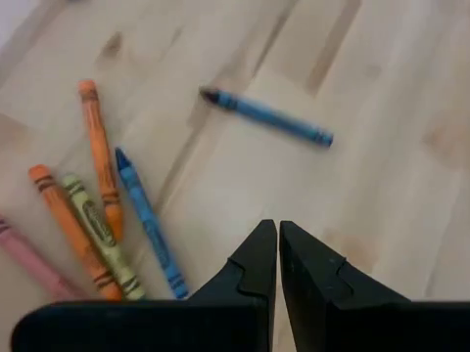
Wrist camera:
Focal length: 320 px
Based on the wrist camera, what up or down move of the end effector aligns it with the orange crayon near (102, 154)?
Up: 0.8 cm
Compute the distance between the fingertips and the blue crayon near (250, 109).
11.1 cm
How far ahead of your fingertips is the orange crayon near (102, 154), counting only the way the gripper faces?
7.2 cm
Tool tip moves 1.7 cm along its heading. Still short of the red crayon near (65, 292) afterwards?
Yes
Is the orange crayon near (102, 154) leftward or rightward of the gripper?
Left
Seen from my wrist camera, is the red crayon near (65, 292) above or below my line, and how far?
Down: 5.6 cm
